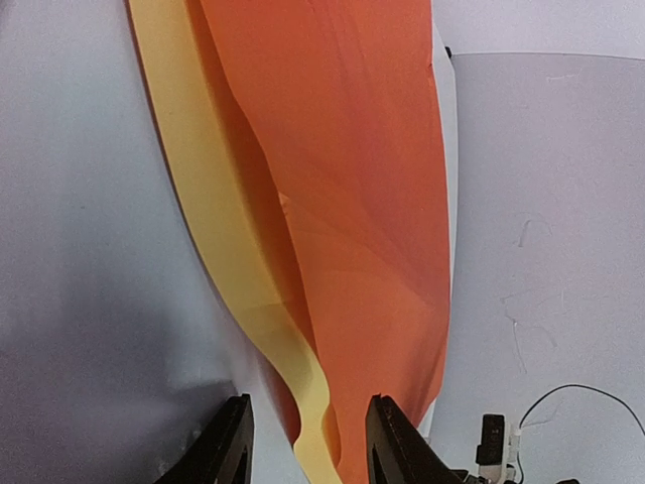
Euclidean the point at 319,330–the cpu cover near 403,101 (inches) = not in the image
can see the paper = yep
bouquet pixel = not in this picture
